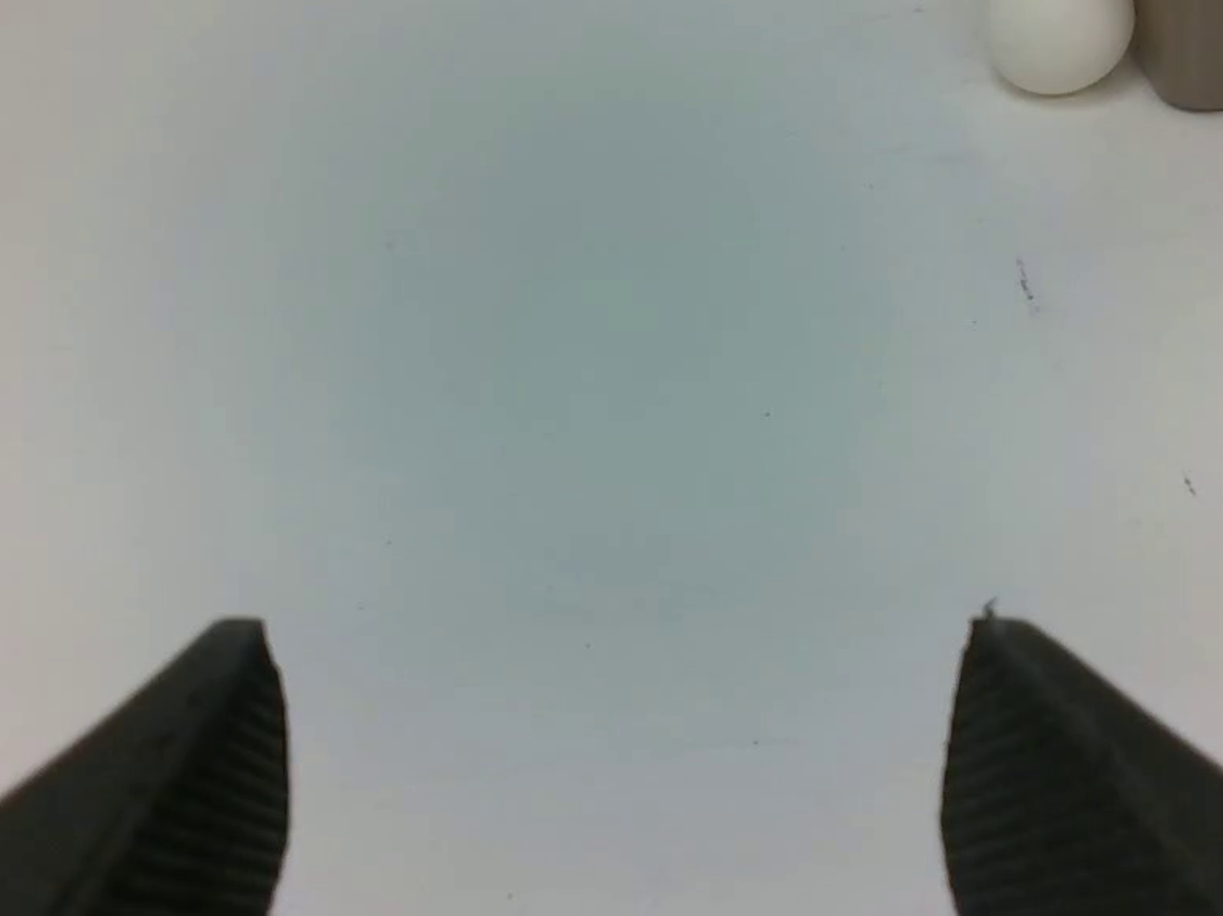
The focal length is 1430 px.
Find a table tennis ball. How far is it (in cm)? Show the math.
Pixel: (1059, 19)
Edges: (988, 20), (1134, 20)
Apparent size = 1134 - 988 = 146 px
Real size ≈ 4.0 cm
Distance from the camera = focal length · real size / apparent size = 1430 · 4.0 / 146 = 39.2 cm
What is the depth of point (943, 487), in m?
0.326
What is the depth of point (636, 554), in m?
0.319
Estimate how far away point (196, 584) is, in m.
0.323
